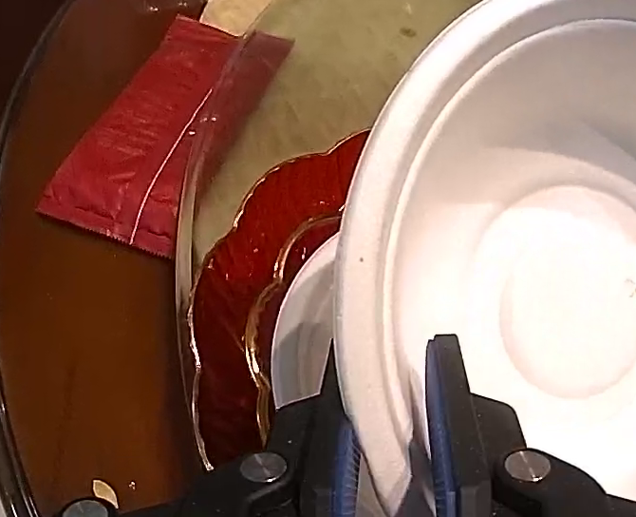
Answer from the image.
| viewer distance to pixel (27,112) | 32 cm |
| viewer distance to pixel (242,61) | 33 cm |
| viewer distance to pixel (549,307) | 15 cm |
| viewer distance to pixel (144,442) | 22 cm |
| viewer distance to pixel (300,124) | 33 cm |
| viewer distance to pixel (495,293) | 15 cm |
